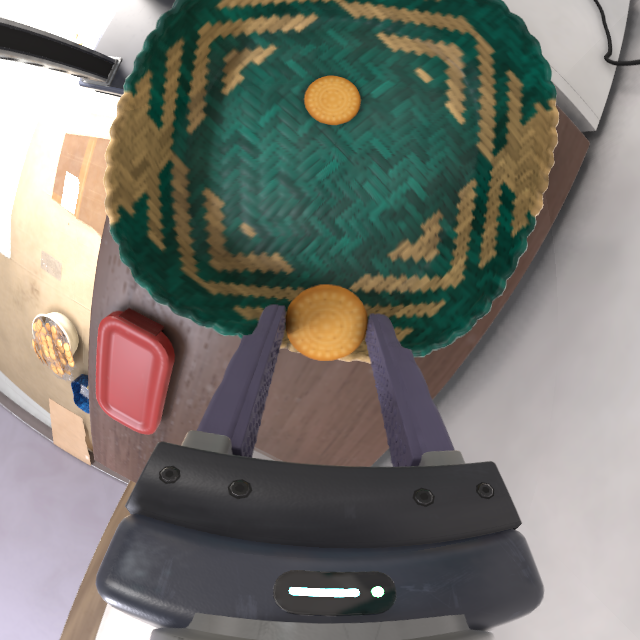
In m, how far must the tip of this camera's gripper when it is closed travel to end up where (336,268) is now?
0.110

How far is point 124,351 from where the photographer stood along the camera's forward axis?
28.8cm

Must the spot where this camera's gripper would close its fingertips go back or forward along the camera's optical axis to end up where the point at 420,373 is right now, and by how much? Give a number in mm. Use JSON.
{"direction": "back", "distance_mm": 55}

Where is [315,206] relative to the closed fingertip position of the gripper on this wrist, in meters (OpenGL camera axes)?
(-0.007, 0.098, -0.076)

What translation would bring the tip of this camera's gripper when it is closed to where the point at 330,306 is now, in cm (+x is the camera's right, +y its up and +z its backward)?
(0.2, 0.9, 0.9)

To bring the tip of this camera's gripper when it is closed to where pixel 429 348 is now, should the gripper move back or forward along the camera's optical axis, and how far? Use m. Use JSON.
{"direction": "forward", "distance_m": 0.034}

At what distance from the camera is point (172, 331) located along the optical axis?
30.2 cm

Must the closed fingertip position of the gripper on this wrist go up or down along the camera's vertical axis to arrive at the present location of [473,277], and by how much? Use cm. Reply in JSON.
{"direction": "up", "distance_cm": 3.4}

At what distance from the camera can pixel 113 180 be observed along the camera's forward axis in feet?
0.515

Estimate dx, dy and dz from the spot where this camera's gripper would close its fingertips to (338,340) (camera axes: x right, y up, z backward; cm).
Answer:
(0.7, -1.0, 0.1)

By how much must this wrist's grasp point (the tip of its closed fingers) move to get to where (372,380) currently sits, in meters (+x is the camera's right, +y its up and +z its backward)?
(0.054, -0.064, -0.154)

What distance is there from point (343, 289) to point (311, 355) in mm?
43

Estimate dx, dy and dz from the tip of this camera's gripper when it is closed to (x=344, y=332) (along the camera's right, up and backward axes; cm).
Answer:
(1.0, -0.5, 0.3)

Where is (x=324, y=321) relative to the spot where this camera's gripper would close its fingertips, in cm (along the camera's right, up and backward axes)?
(-0.1, 0.1, 0.6)

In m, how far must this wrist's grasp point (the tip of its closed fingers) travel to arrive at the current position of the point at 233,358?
0.069

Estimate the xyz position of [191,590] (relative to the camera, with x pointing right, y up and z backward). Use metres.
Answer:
(-0.020, -0.042, -0.030)

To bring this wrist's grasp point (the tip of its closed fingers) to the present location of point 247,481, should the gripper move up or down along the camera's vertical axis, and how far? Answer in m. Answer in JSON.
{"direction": "down", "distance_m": 0.030}

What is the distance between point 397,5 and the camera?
14.1 centimetres

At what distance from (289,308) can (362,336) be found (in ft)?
0.141

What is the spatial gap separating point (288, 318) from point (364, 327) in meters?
0.042
